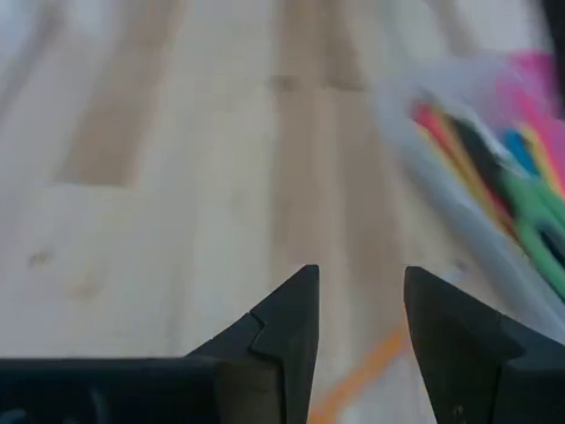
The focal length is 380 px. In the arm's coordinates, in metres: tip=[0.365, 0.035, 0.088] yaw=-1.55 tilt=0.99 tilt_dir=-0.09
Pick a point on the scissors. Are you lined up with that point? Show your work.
Scissors: pixel (559, 233)
Spot straight below the gripper: (310, 370)
Error right in the picture ≈ 0.140 m
Error up in the picture ≈ 0.073 m
Picture right, in the arm's axes = (cos(yaw), sin(yaw)) = (cos(-1.55), sin(-1.55)) = (0.021, -1.000)
Picture up, in the arm's axes = (-sin(yaw), cos(yaw)) = (1.000, 0.021)
Move = error right × picture right + error up × picture up = 0.140 × (0.021, -1.000) + 0.073 × (1.000, 0.021) = (0.076, -0.138) m
Target = tip + move = (0.365, 0.035) + (0.076, -0.138) = (0.441, -0.103) m
Length of the move = √(0.076² + (-0.138)²) = 0.158 m
Lined up (within 0.02 m)? 0.158 ≥ 0.02, so no
